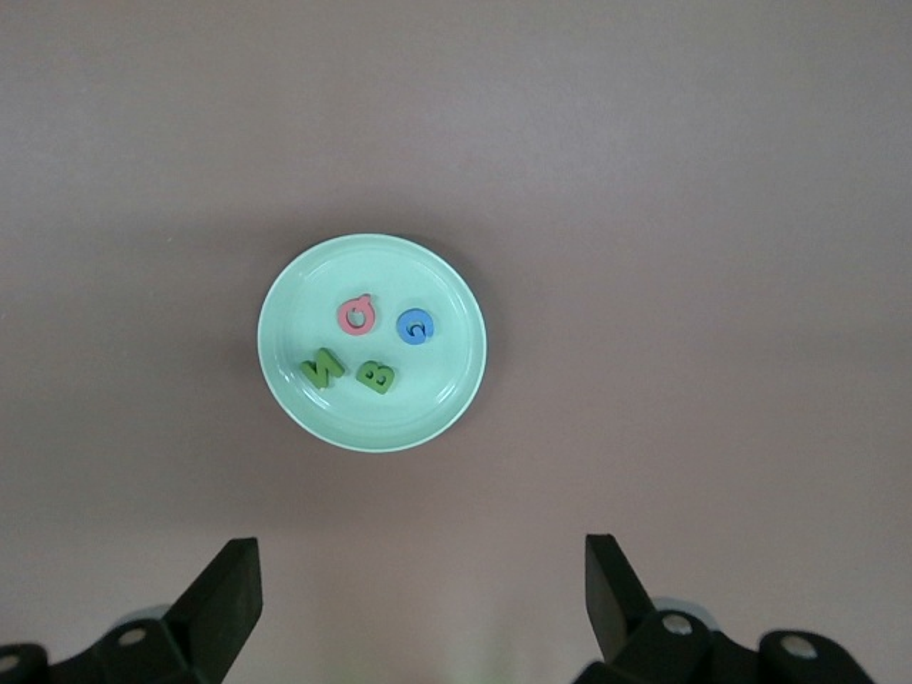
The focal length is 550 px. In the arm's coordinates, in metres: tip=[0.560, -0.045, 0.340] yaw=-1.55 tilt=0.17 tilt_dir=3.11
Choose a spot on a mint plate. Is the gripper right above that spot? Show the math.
Mint plate: at (429, 406)
Spot straight below the gripper: (445, 305)
Offset right in the picture ≈ -0.017 m
Offset up in the picture ≈ -0.096 m
Picture right, in the arm's axes = (cos(yaw), sin(yaw)) = (cos(-1.55), sin(-1.55)) = (0.021, -1.000)
Picture up, in the arm's axes = (-sin(yaw), cos(yaw)) = (1.000, 0.021)
Move = offset right × picture right + offset up × picture up = -0.017 × (0.021, -1.000) + (-0.096) × (1.000, 0.021) = (-0.096, 0.015) m
Goal = tip + move = (0.560, -0.045) + (-0.096, 0.015) = (0.464, -0.030) m
Length of the move = √((-0.096)² + 0.015²) = 0.097 m
Lined up (within 0.02 m)? 0.097 ≥ 0.02, so no
